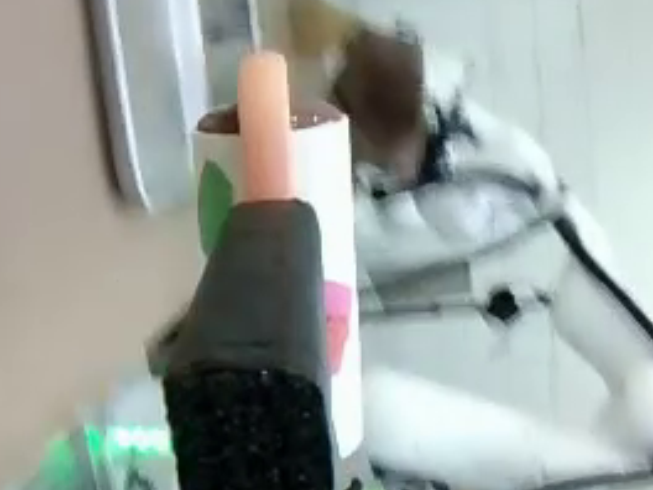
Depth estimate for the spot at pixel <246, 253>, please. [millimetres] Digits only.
129
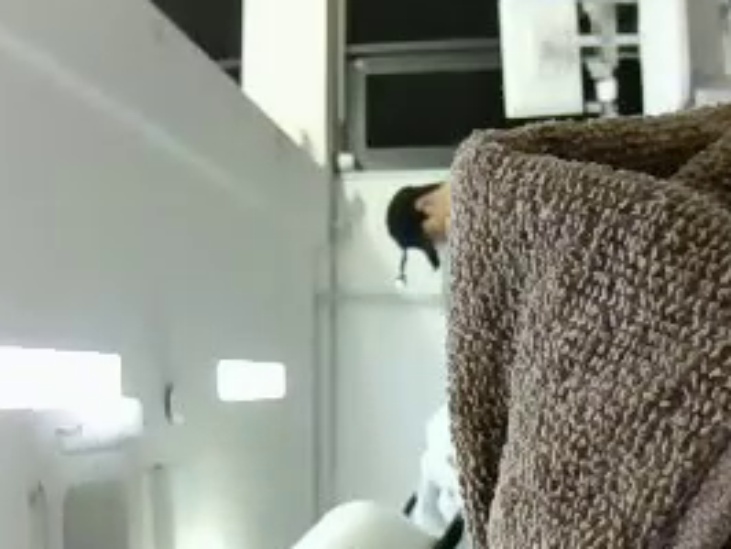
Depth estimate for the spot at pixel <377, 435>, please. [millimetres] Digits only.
6147
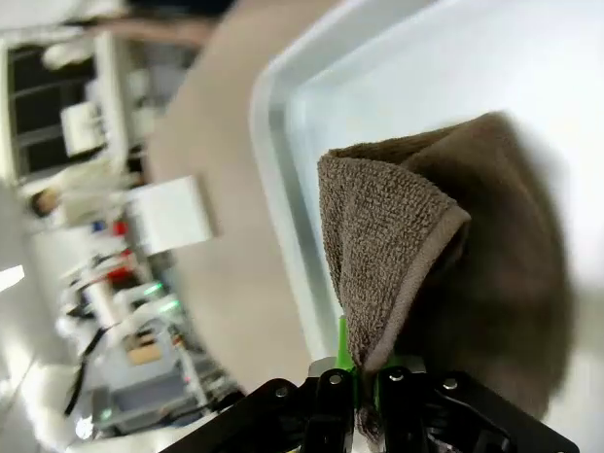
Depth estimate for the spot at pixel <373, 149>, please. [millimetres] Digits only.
138
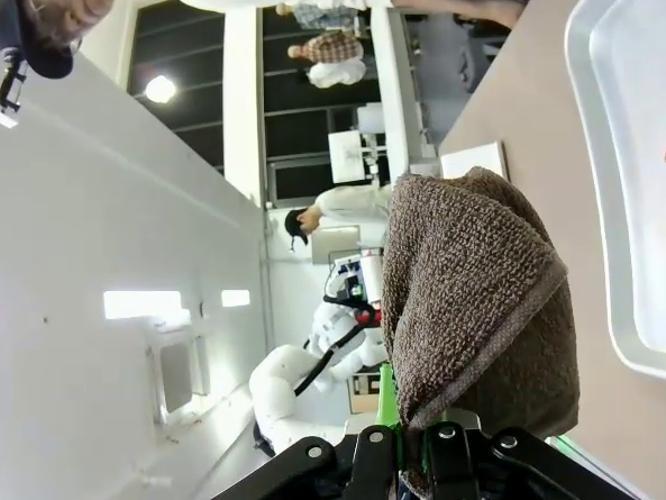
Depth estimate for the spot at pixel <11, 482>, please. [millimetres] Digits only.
1152
